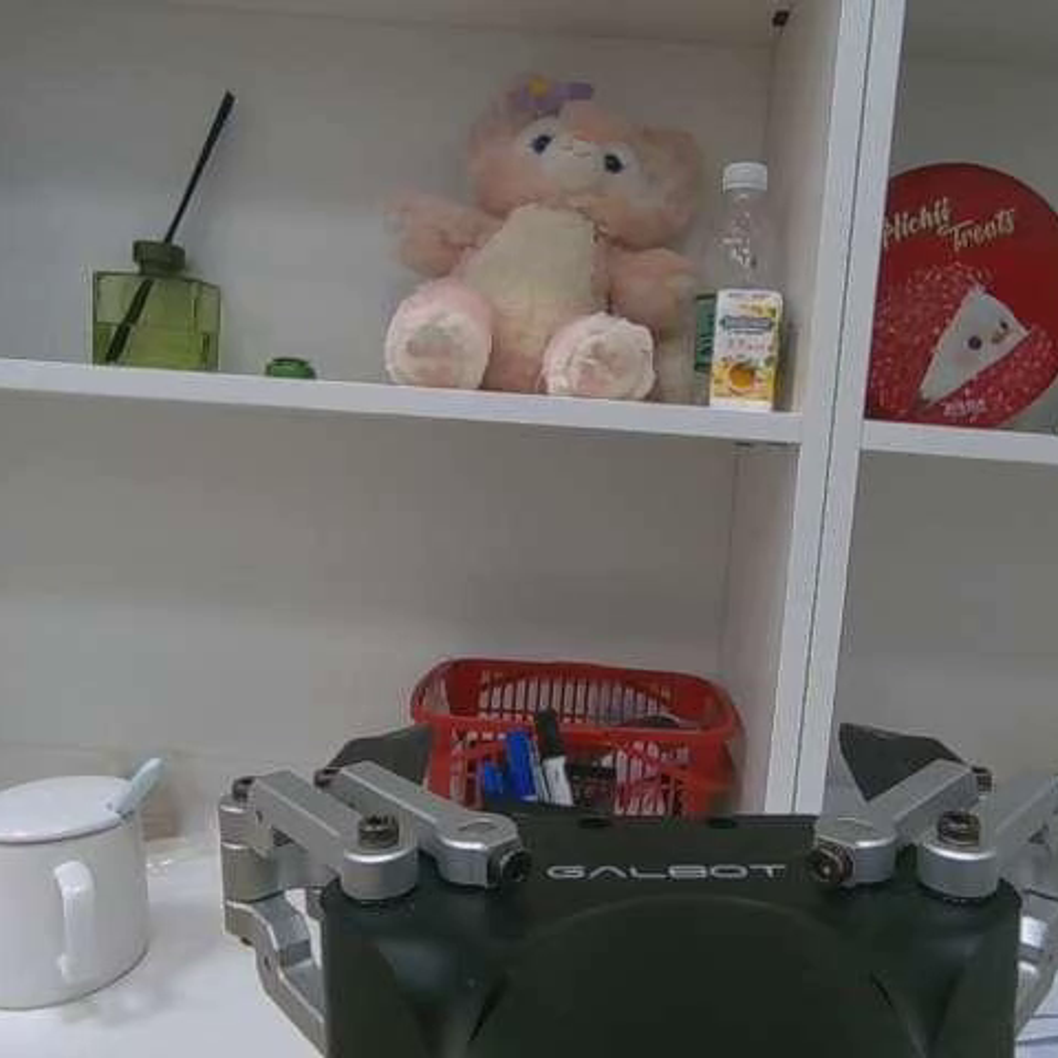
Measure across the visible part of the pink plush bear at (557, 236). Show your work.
Physical size ≈ 20.7 cm
Edges: (401, 226), (665, 244)
Size in pixels = √((665 - 401)² + (244 - 226)²) = 265 px
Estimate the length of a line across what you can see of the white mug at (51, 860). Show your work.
Physical size ≈ 11.6 cm
Edges: (51, 779), (51, 1003)
Size in pixels = 1003 - 779 = 224 px
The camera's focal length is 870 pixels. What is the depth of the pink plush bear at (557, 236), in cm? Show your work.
Depth = focal length × physical size / size in pixels = 870 × 20.7 / 265 = 68.0 cm
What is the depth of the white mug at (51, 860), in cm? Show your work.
Depth = focal length × physical size / size in pixels = 870 × 11.6 / 224 = 45.1 cm
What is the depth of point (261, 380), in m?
0.524
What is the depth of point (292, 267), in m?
0.758
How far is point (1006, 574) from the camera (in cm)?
78.9
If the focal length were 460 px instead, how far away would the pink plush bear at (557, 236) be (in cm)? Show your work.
Depth = focal length × physical size / size in pixels = 460 × 20.7 / 265 = 35.9 cm
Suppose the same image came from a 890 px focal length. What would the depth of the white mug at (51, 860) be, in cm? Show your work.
Depth = focal length × physical size / size in pixels = 890 × 11.6 / 224 = 46.1 cm
